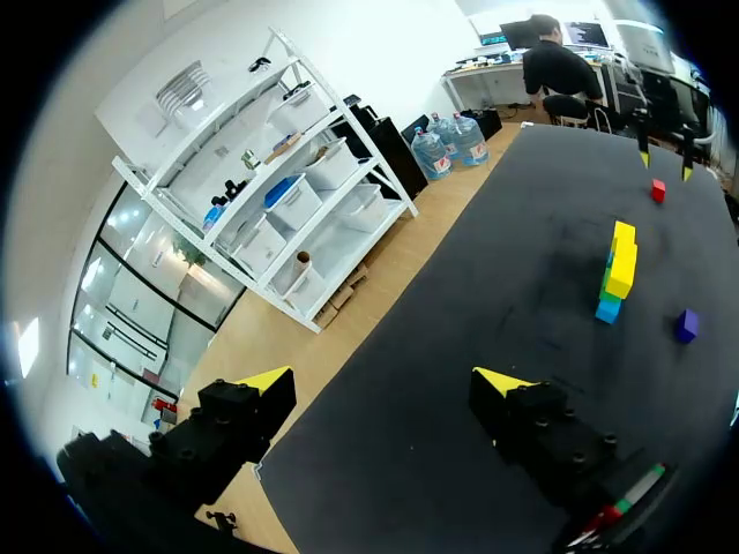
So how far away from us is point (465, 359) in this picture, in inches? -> approx. 12.0 inches
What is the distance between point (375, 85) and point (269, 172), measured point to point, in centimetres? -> approx. 134.9 centimetres
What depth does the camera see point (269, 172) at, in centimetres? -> approx. 110.4 centimetres
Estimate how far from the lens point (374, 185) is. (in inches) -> approx. 61.7 inches
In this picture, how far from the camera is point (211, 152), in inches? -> approx. 45.3 inches
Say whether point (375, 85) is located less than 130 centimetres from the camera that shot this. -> no
